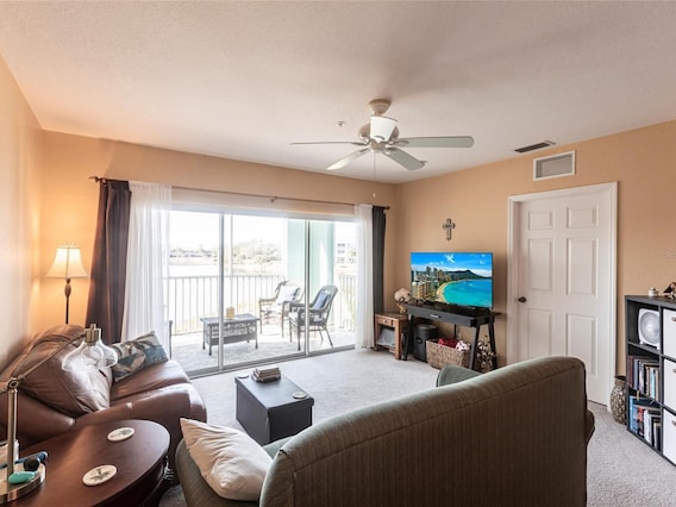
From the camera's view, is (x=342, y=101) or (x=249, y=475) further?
(x=342, y=101)

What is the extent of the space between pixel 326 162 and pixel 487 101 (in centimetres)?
205

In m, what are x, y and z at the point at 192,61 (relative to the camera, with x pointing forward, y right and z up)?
(1.95, -0.85, 1.12)

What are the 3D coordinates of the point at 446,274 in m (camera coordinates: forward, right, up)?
(4.28, 1.34, -0.26)

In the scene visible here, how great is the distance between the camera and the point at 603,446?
8.43 feet

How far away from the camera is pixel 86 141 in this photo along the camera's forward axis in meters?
3.20

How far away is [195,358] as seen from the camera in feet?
13.6

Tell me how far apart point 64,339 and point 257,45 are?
214cm

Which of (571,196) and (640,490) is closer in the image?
(640,490)

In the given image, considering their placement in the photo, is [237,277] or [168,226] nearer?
[168,226]

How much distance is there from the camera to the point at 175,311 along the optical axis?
4.41m

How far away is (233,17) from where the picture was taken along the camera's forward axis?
1.59 meters

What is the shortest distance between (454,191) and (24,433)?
15.1 ft

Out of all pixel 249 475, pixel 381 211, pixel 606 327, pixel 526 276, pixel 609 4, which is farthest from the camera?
pixel 381 211

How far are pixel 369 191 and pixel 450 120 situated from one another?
2375 millimetres

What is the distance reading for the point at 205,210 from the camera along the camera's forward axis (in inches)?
154

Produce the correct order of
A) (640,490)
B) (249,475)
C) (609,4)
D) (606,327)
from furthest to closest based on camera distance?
(606,327), (640,490), (609,4), (249,475)

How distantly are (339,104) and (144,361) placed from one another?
2580 millimetres

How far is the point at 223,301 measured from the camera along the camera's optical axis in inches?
161

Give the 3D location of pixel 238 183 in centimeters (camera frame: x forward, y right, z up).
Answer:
(404, -120, 84)

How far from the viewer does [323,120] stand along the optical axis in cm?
282

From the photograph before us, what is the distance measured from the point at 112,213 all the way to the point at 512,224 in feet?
14.0

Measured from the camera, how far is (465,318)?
12.4ft
